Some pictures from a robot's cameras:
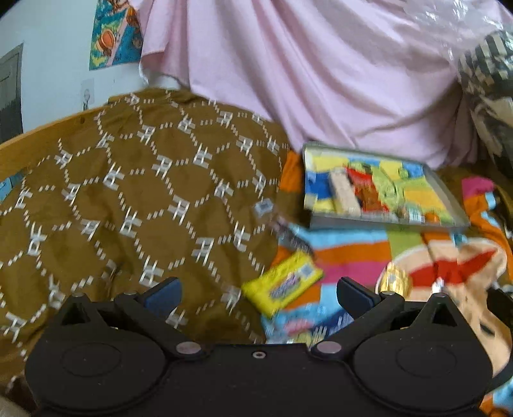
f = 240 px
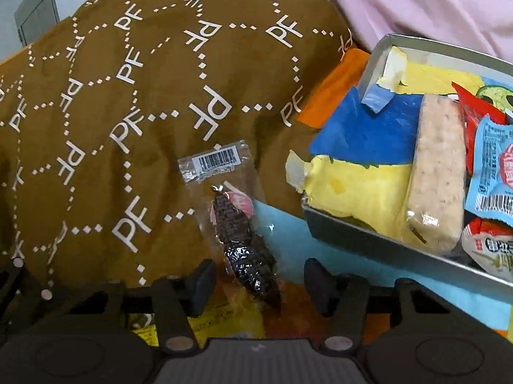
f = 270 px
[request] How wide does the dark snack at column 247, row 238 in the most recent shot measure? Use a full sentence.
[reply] The width across the dark snack at column 247, row 238 in the most recent shot works out to 1.0in.
